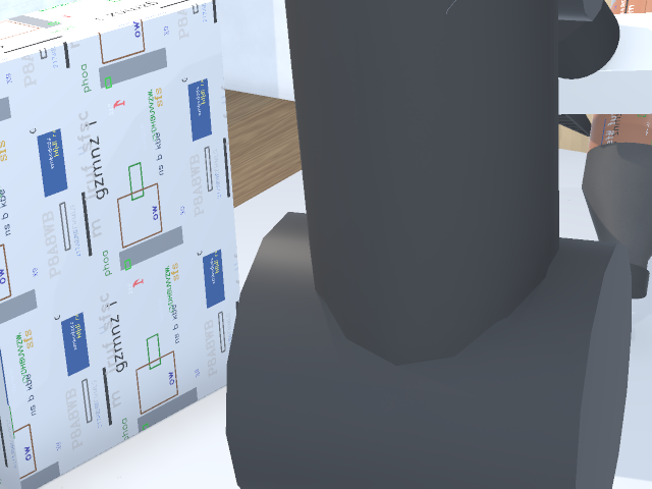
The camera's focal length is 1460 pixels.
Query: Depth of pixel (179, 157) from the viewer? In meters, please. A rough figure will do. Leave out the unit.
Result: 0.76
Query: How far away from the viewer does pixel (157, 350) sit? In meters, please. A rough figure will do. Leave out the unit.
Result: 0.78
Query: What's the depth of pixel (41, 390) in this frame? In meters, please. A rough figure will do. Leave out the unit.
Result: 0.73
